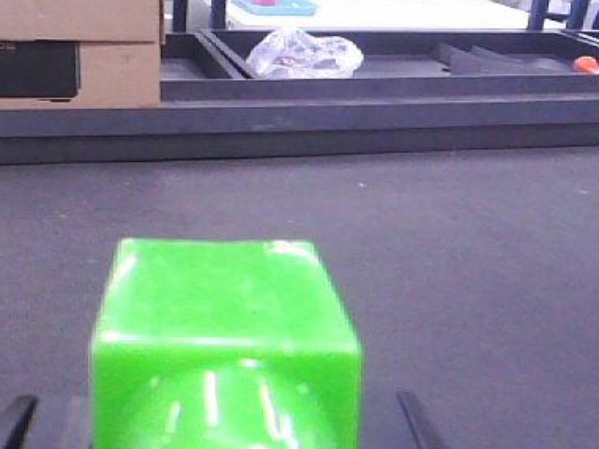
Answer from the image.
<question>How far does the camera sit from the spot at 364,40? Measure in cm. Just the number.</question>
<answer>202.7</answer>
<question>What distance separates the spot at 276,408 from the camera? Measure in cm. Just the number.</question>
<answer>9.0</answer>
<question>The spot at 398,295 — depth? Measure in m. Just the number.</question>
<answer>0.774</answer>
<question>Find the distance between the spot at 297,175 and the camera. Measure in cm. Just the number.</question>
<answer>103.2</answer>
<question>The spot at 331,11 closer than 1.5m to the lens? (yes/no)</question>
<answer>no</answer>
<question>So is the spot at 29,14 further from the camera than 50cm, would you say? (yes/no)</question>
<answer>yes</answer>
